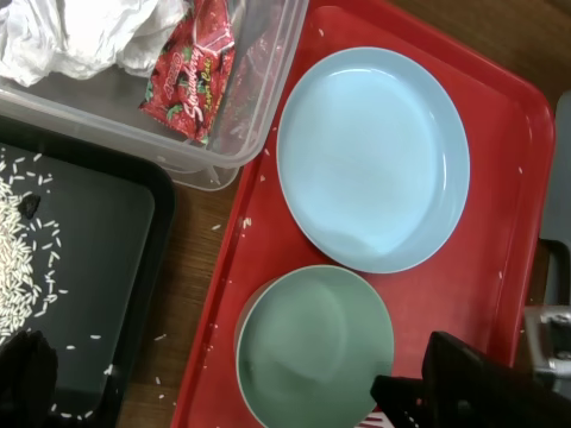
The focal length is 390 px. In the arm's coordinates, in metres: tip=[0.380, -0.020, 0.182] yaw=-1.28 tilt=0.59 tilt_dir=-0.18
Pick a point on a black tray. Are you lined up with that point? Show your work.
Black tray: pixel (111, 201)
Spot straight below the gripper: (162, 278)
Offset right in the image: about -0.037 m
Offset up in the image: about 0.055 m
Image right, in the arm's axes = (cos(yaw), sin(yaw)) = (cos(-1.28), sin(-1.28)) = (0.287, -0.958)
Image up, in the arm's axes = (-sin(yaw), cos(yaw)) = (0.958, 0.287)
Move = offset right * image right + offset up * image up = -0.037 * (0.287, -0.958) + 0.055 * (0.958, 0.287) = (0.042, 0.051) m
Target = tip + move = (0.380, -0.020) + (0.042, 0.051) = (0.422, 0.031) m
Length of the move = sqrt(0.042^2 + 0.051^2) = 0.066 m
Lined up (within 0.02 m)? 0.066 >= 0.02, so no
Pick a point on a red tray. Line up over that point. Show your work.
Red tray: pixel (459, 293)
Spot straight below the gripper: (162, 278)
Offset right in the image: about 0.272 m
Offset up in the image: about -0.019 m
Image right, in the arm's axes = (cos(yaw), sin(yaw)) = (cos(-1.28), sin(-1.28)) = (0.287, -0.958)
Image up, in the arm's axes = (-sin(yaw), cos(yaw)) = (0.958, 0.287)
Move = offset right * image right + offset up * image up = 0.272 * (0.287, -0.958) + (-0.019) * (0.958, 0.287) = (0.060, -0.266) m
Target = tip + move = (0.380, -0.020) + (0.060, -0.266) = (0.440, -0.286) m
Length of the move = sqrt(0.060^2 + (-0.266)^2) = 0.273 m
Already lined up (within 0.02 m)? 0.273 >= 0.02, so no
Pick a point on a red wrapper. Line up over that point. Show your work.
Red wrapper: pixel (193, 67)
Spot straight below the gripper: (162, 278)
Offset right in the image: about 0.017 m
Offset up in the image: about 0.150 m
Image right, in the arm's axes = (cos(yaw), sin(yaw)) = (cos(-1.28), sin(-1.28)) = (0.287, -0.958)
Image up, in the arm's axes = (-sin(yaw), cos(yaw)) = (0.958, 0.287)
Move = offset right * image right + offset up * image up = 0.017 * (0.287, -0.958) + 0.150 * (0.958, 0.287) = (0.149, 0.027) m
Target = tip + move = (0.380, -0.020) + (0.149, 0.027) = (0.529, 0.007) m
Length of the move = sqrt(0.149^2 + 0.027^2) = 0.151 m
Already lined up (within 0.02 m)? 0.151 >= 0.02, so no
